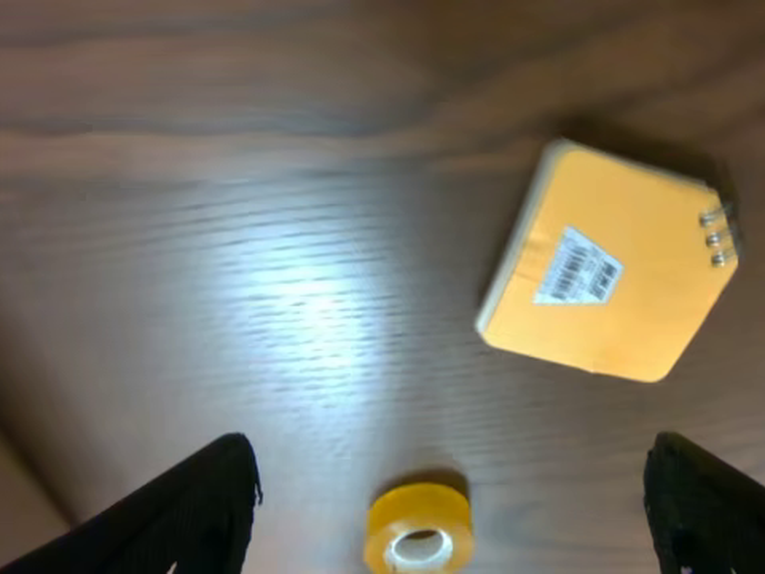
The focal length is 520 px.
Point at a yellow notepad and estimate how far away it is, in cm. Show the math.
Position in the image: (620, 260)
Edge pixels: (584, 369), (646, 166)
Size in pixels = √((646 - 584)² + (369 - 166)²) = 212 px
Real size ≈ 8.2 cm
Depth = focal length × real size / size in pixels = 520 × 8.2 / 212 = 20.1 cm
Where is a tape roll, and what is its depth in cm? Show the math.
Position in the image: (418, 517)
Edge pixels: (368, 528), (470, 528)
Size in pixels = 470 - 368 = 102 px
Real size ≈ 5.1 cm
Depth = focal length × real size / size in pixels = 520 × 5.1 / 102 = 26.0 cm
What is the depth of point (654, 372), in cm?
21.2
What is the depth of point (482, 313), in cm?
19.8
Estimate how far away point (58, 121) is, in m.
0.164
